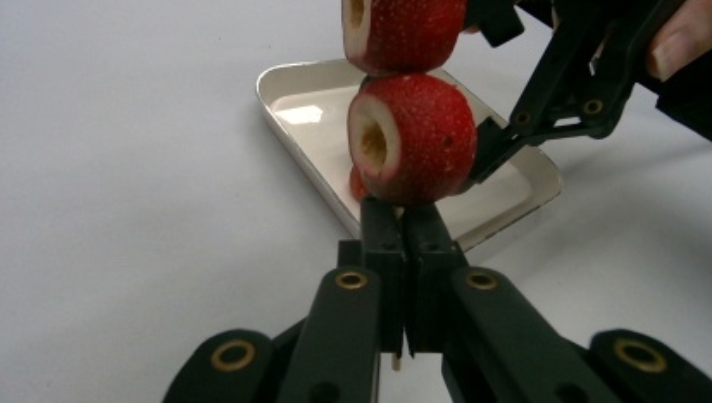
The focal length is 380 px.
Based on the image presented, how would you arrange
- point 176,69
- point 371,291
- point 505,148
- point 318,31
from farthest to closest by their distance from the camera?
point 318,31 → point 176,69 → point 505,148 → point 371,291

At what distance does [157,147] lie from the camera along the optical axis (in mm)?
180

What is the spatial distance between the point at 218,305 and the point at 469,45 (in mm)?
357

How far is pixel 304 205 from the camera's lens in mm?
181

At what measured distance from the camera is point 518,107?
0.14 metres

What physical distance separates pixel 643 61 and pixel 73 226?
216mm

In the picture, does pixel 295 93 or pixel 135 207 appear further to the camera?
pixel 295 93

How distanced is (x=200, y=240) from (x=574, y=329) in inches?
6.87

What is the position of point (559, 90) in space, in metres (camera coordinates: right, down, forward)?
(0.072, -0.040, 0.132)

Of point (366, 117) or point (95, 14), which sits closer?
point (366, 117)

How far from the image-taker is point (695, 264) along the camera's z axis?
9.27 inches

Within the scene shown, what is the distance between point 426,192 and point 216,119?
6.11 inches

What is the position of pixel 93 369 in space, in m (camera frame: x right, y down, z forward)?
(-0.081, 0.052, 0.114)

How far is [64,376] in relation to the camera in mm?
111

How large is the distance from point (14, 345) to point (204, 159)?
10.0 cm

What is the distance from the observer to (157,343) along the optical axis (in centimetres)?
12.4

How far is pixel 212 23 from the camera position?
271 millimetres

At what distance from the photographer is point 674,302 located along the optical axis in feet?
0.68

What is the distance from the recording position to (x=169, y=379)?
11.8cm

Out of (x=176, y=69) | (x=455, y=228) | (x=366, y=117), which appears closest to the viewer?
(x=366, y=117)

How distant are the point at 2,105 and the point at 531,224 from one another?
0.28m

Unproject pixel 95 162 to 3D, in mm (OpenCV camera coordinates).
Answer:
(-115, -17, 164)

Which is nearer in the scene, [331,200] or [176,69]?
[331,200]
